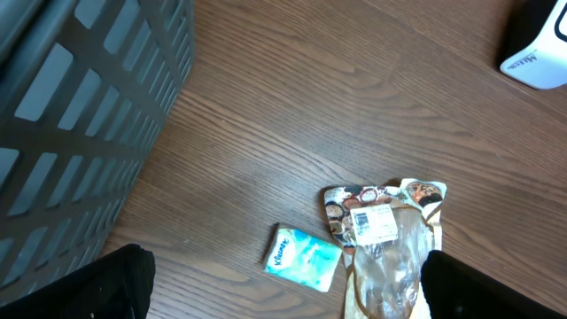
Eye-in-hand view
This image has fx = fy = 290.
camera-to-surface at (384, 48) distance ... 37.4 cm
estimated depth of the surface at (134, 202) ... 31.2 cm
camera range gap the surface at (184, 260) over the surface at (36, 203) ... 18.7 cm
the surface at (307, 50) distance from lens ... 35.6 cm
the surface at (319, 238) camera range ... 31.7 cm
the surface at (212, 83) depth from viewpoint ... 33.4 cm
